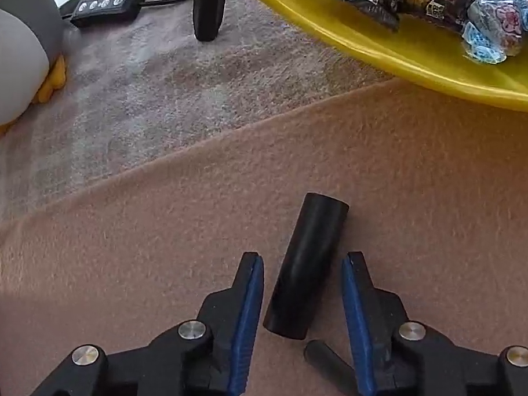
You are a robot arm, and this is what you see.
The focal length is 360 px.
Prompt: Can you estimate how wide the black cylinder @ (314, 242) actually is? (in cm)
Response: 1.6cm

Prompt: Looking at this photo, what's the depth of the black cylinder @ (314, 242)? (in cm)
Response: 12.1cm

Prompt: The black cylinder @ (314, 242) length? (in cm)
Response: 5.2cm

